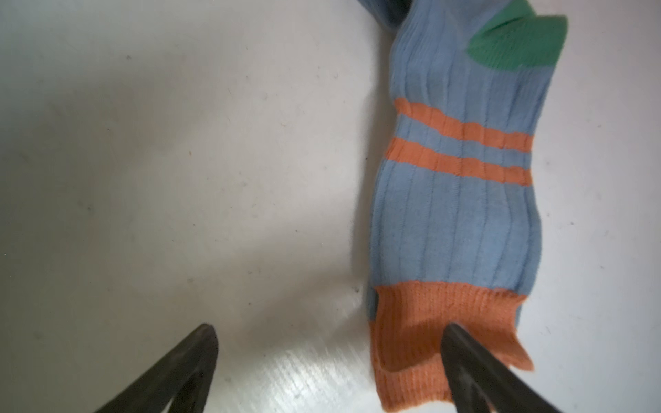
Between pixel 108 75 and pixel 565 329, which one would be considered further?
pixel 565 329

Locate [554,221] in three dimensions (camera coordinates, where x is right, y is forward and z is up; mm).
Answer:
(134, 137, -8)

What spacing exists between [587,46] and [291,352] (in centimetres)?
25.0

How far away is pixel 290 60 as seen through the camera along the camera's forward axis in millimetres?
119

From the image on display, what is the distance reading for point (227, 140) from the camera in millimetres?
114

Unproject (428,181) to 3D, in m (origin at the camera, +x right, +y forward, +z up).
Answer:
(0.050, 0.118, 0.012)

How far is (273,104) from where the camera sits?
0.384ft

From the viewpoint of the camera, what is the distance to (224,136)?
0.372 feet

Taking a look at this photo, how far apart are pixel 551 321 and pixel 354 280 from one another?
0.120 m

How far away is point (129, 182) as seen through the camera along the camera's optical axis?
0.107 metres

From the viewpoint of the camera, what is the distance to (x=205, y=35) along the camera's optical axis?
115 millimetres

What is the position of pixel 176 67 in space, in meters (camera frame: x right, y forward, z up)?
(-0.075, 0.113, 0.063)

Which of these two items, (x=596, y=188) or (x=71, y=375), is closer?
(x=71, y=375)

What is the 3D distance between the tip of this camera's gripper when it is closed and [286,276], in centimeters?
3.4

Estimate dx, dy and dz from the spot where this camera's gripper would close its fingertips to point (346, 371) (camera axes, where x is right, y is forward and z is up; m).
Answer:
(0.009, 0.023, -0.028)

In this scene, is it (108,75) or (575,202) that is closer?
(108,75)

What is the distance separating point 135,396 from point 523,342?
0.177 meters

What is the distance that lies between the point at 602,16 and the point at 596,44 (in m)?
0.020

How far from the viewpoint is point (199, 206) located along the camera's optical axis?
111 mm

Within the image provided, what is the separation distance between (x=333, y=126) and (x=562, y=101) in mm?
146

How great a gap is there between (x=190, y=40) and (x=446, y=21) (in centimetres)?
13.1

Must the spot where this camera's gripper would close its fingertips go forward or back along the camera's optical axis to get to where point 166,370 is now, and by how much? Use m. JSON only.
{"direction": "back", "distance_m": 0.025}

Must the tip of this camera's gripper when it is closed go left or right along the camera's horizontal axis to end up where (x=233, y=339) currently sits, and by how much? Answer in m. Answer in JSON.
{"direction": "left", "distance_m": 0.045}

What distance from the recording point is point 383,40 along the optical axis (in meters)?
0.127

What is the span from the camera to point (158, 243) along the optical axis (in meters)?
0.108
